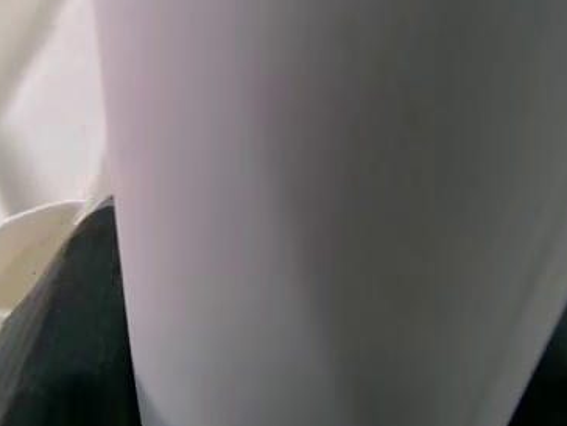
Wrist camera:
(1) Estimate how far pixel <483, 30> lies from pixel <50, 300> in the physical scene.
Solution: About 1.9 inches, straight-line.
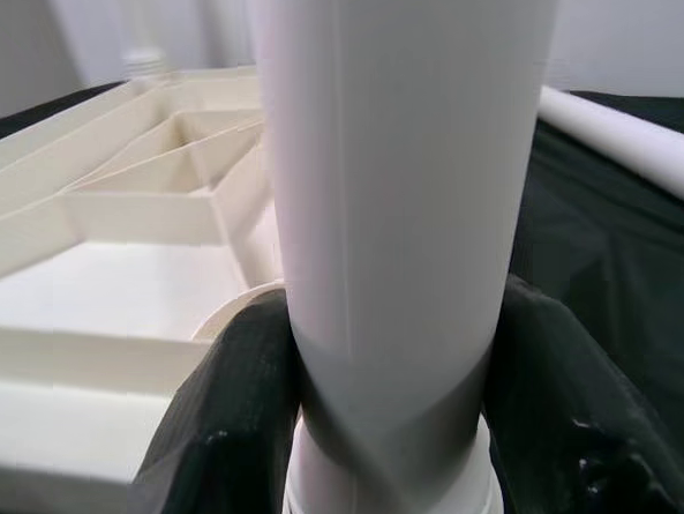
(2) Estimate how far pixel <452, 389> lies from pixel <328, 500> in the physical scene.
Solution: About 1.3 inches, straight-line.
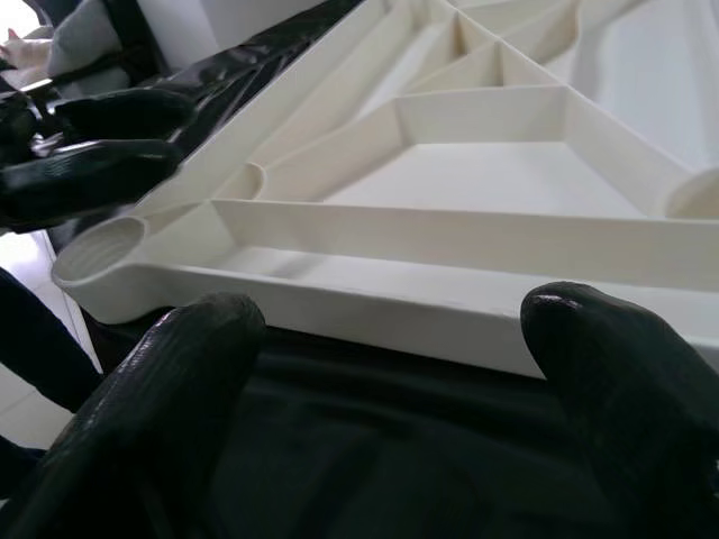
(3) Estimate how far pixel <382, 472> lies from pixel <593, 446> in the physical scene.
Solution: About 3.2 inches, straight-line.
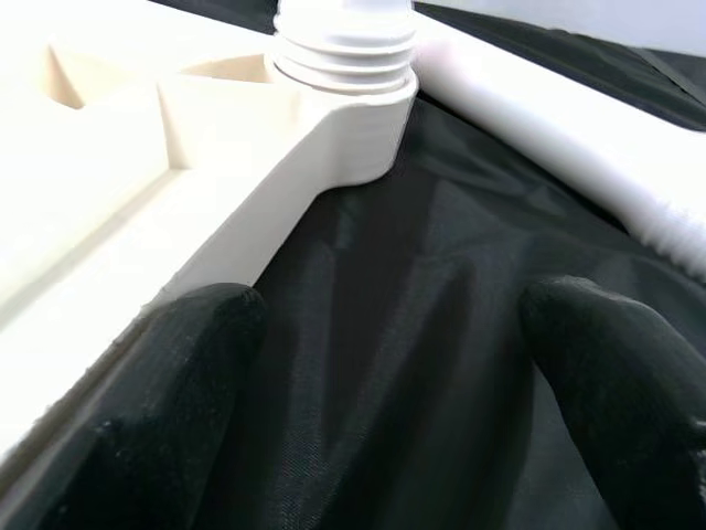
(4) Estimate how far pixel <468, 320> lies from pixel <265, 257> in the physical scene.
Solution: About 2.3 inches, straight-line.
